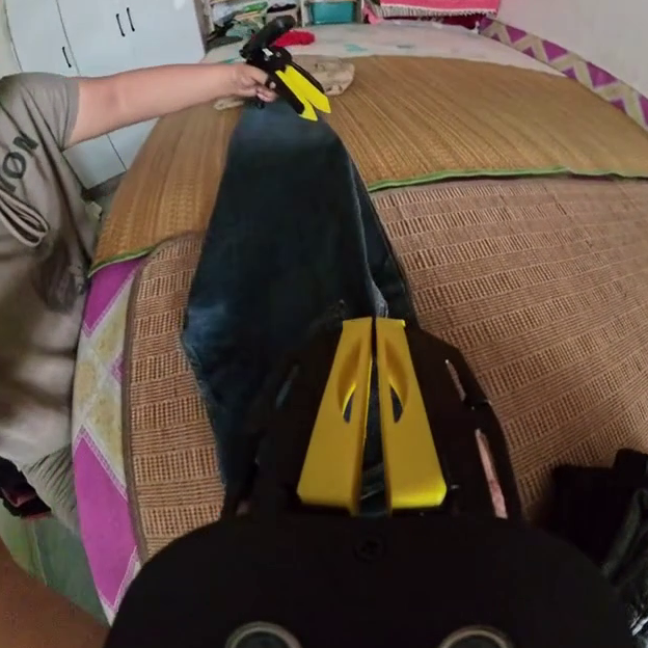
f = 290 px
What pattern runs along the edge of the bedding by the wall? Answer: zigzag
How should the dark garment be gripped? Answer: pinch the fabric at its ends and keep it taut
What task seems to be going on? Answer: folding clothing on a bed
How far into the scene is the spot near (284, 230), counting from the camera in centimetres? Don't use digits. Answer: Forty-eight centimetres.
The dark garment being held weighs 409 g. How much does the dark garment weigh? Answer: 409 g
